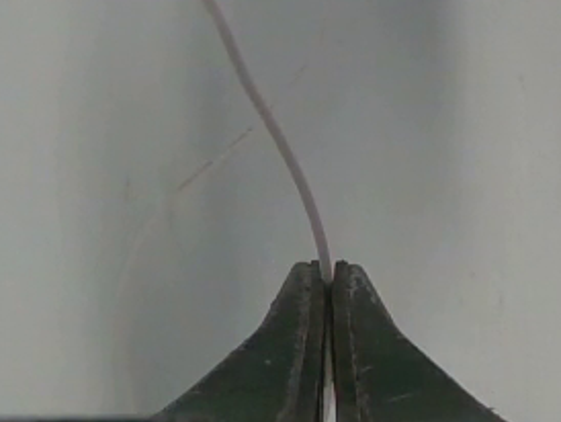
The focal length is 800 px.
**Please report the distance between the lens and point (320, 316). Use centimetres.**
11.5

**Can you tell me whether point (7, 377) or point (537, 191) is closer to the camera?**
point (537, 191)

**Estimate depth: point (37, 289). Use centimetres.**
29.6

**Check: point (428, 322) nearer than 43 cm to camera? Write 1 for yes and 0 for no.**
1

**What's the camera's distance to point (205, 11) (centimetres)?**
26.2

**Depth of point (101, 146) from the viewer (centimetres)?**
28.0

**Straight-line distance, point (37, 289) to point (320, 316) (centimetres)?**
20.4

